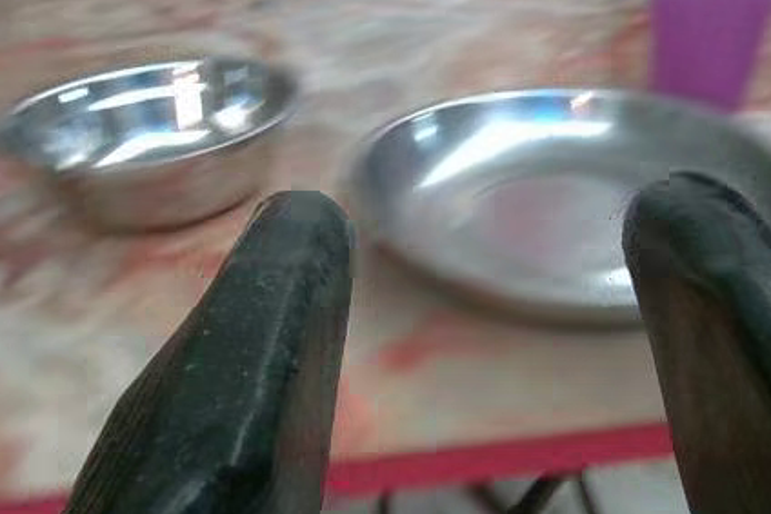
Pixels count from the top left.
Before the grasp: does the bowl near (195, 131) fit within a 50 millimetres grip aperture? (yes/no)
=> No
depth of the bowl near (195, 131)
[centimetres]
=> From where the picture was taken, the bowl near (195, 131) is about 39.6 centimetres away.
